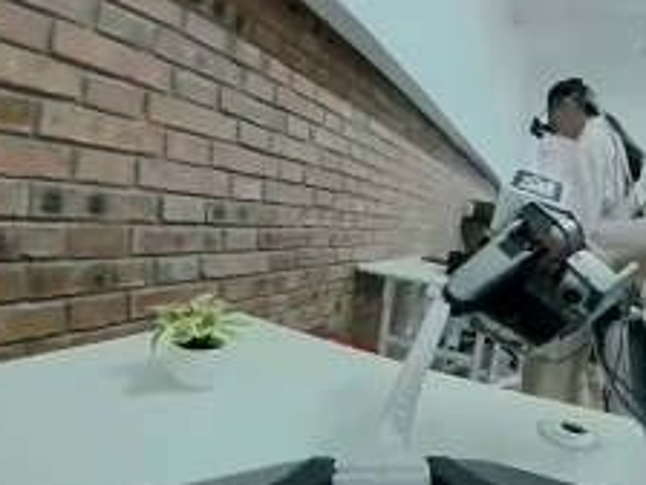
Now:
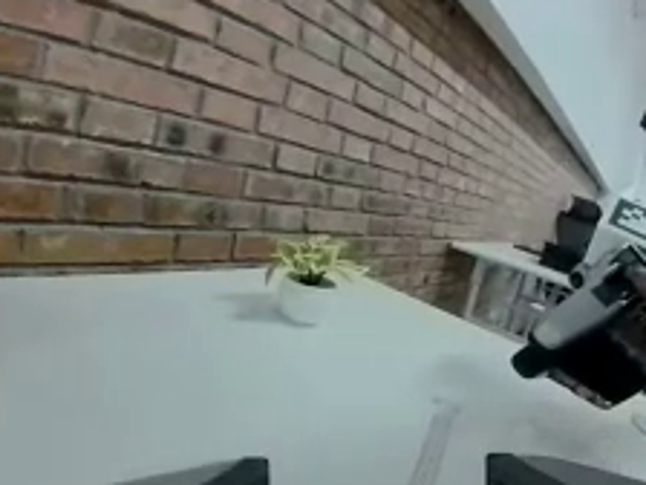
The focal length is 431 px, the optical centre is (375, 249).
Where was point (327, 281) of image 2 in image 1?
[214, 342]
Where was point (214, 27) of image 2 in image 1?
[81, 85]
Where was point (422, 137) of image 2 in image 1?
[313, 167]
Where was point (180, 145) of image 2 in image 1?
[57, 212]
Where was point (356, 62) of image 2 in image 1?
[234, 101]
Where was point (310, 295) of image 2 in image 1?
[197, 359]
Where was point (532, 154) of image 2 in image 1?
[426, 167]
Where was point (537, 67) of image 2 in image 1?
[420, 85]
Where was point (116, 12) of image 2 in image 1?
out of view
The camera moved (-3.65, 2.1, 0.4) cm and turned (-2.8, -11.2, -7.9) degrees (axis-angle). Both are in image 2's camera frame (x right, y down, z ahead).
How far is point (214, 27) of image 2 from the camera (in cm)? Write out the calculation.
Match in image 1: (81, 85)
Lens distortion: too large to triangulate
Estimated depth ~ 61.1 cm
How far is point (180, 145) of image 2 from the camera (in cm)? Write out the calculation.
Match in image 1: (57, 212)
Lens distortion: too large to triangulate
Estimated depth ~ 63.2 cm
